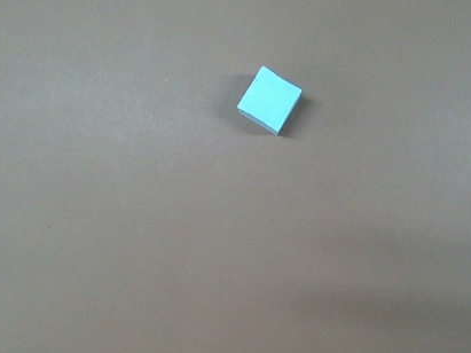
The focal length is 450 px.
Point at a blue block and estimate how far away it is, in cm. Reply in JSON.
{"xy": [269, 100], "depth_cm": 54.9}
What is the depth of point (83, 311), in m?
0.66
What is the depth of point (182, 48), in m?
0.61
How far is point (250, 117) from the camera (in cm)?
56.8
